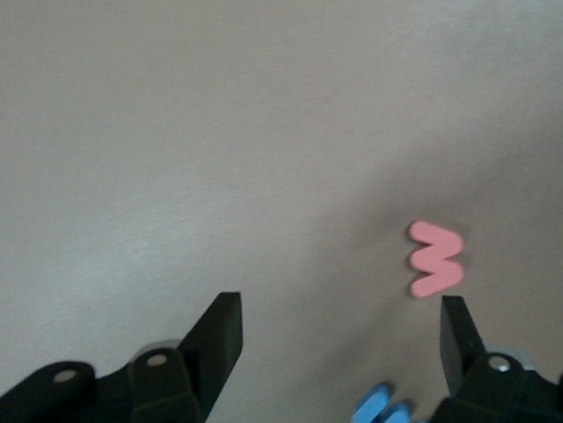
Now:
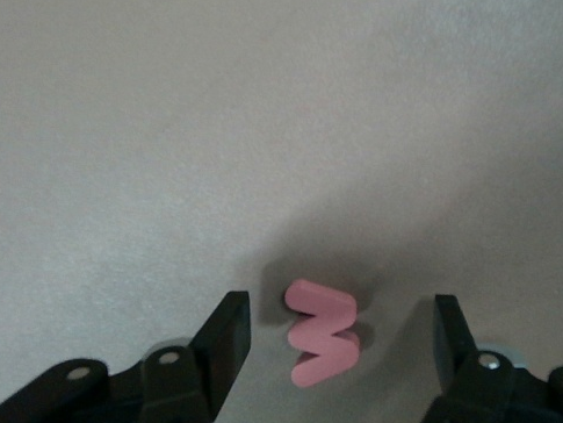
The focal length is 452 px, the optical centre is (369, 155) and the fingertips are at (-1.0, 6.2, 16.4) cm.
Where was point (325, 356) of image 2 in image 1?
[438, 274]
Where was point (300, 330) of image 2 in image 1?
[419, 255]
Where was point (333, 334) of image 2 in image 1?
[444, 258]
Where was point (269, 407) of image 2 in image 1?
[391, 314]
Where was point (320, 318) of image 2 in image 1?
[435, 247]
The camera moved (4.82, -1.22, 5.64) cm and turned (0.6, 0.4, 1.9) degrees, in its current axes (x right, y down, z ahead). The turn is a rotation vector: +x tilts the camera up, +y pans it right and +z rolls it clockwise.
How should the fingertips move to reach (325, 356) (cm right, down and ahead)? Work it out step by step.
Same point in image 1: (438, 274)
Lens distortion: small
Without the rotation = (438, 274) rotated by (-0.6, -0.4, -1.9) degrees = (439, 277)
Parallax in x = 439 - 325 = 114 px
Pixels from centre = 439 - 369 = 70 px
Depth = (focal length * move right - pixels from centre * move ahead) / parallax = (452 * 4.82 - 70 * 5.64) / 114 = (2178.64 - 394.8) / 114 = 1783.84 / 114 = 15.6 cm
Right of the camera = (x - centre x) * depth / focal length = (325 - 369) * 15.6 / 452 = -1.5 cm
Down from the camera = (y - centre y) * depth / focal length = (356 - 155) * 15.6 / 452 = 6.9 cm
Offset = (right, down, depth) - fingertips = (-1.5, 6.9, 15.6) - (-1.0, 6.2, 16.4) = (-0.5, 0.7, -0.8) cm
Between the fingers? yes
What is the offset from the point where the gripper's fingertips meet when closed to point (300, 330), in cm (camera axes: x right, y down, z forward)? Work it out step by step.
Same point in image 1: (419, 255)
Lens distortion: small
Without the rotation = (419, 255) rotated by (-0.6, -0.4, -1.9) degrees = (419, 258)
Parallax in x = 419 - 300 = 119 px
Pixels from centre = 419 - 369 = 50 px
Depth = (focal length * move right - pixels from centre * move ahead) / parallax = (452 * 4.82 - 50 * 5.64) / 119 = (2178.64 - 282) / 119 = 1896.64 / 119 = 15.9 cm
Right of the camera = (x - centre x) * depth / focal length = (300 - 369) * 15.9 / 452 = -2.4 cm
Down from the camera = (y - centre y) * depth / focal length = (330 - 155) * 15.9 / 452 = 6.2 cm
Offset = (right, down, depth) - fingertips = (-2.4, 6.2, 15.9) - (-1.0, 6.2, 16.4) = (-1.4, 0.0, -0.5) cm
Between the fingers? yes
